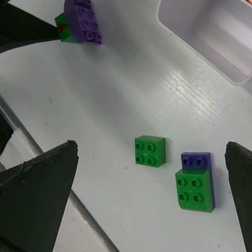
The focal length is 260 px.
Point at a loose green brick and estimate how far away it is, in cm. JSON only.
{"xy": [150, 151], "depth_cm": 29.6}
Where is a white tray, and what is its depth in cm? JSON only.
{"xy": [224, 27], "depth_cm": 25.5}
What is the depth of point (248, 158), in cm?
11.1
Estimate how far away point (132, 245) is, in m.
0.358
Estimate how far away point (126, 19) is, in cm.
31.2
